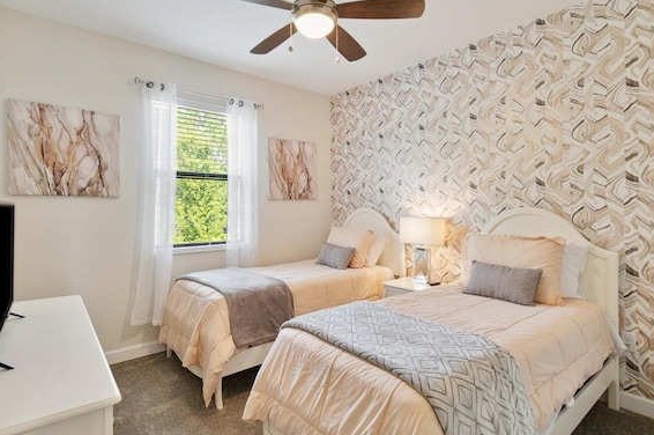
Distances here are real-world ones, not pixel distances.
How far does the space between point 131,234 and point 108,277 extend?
38 centimetres

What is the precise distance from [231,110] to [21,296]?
89.8 inches

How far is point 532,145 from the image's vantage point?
2701mm

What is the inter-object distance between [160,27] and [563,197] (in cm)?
329

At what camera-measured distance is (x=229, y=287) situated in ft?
8.31

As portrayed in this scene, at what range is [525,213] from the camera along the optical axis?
106 inches

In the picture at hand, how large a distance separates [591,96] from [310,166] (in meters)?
2.72

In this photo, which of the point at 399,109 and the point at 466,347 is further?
the point at 399,109

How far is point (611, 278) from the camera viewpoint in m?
2.27

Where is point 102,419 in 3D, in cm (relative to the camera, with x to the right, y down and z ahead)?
(-63, 57, 99)

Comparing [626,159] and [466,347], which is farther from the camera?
[626,159]

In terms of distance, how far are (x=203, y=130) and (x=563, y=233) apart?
318 cm

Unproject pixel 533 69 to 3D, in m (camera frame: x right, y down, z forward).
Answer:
(1.58, -1.13, 2.68)

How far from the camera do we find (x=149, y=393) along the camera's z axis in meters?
2.45

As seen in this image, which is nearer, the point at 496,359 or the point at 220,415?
the point at 496,359

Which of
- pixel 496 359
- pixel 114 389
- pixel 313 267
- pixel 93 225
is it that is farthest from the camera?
pixel 313 267

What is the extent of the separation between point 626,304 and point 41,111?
4.28m

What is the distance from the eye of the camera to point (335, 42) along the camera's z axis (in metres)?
2.46

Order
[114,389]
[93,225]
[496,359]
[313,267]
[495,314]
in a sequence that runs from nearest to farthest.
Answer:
[114,389] < [496,359] < [495,314] < [93,225] < [313,267]

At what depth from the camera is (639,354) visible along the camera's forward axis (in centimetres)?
223

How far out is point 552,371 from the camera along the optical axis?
5.40 ft

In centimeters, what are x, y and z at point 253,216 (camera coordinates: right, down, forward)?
(-76, -1, 361)

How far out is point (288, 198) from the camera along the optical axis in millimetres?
4000
